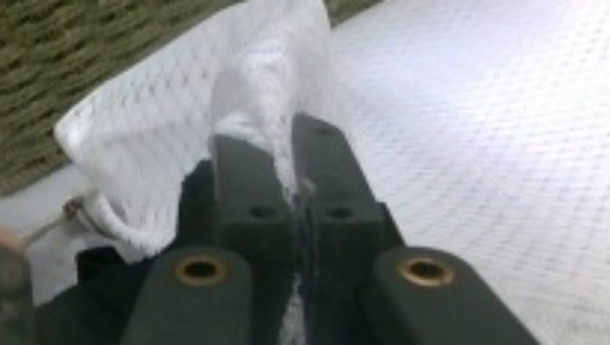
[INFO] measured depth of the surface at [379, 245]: 8.4 centimeters
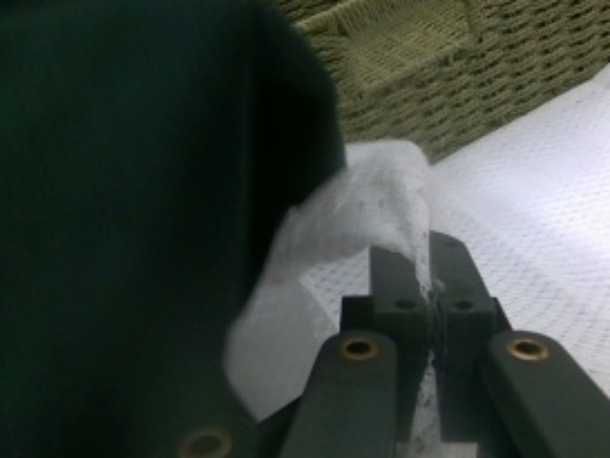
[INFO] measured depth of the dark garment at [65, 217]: 8.7 centimeters
